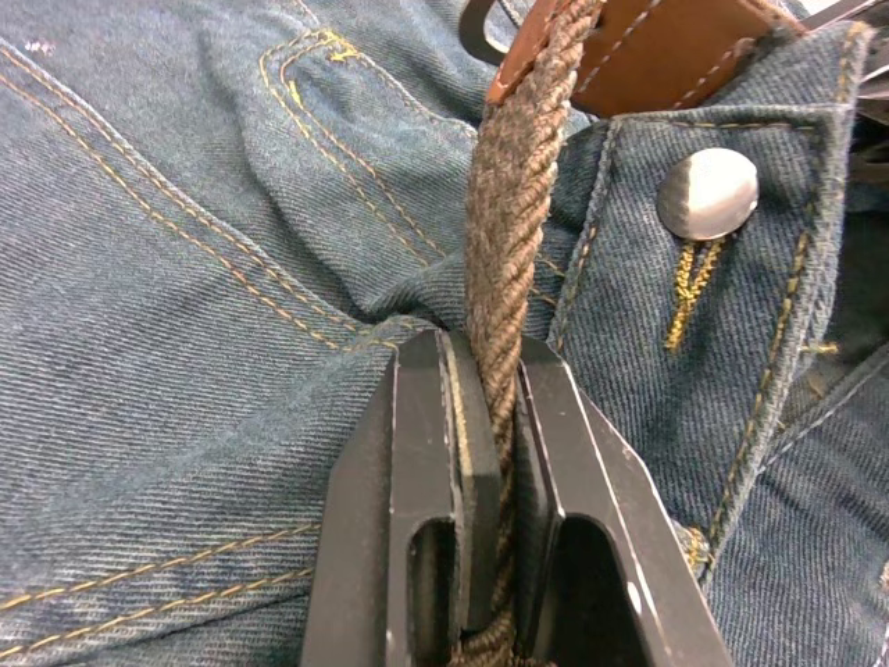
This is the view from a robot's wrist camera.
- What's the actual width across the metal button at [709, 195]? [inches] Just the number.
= 0.6
